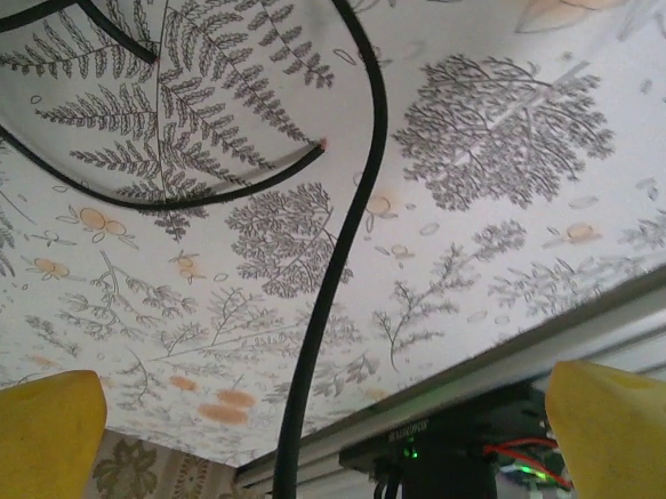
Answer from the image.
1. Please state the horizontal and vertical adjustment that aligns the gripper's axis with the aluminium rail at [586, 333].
0.123 m right and 0.062 m down
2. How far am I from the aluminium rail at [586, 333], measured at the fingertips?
0.166 m
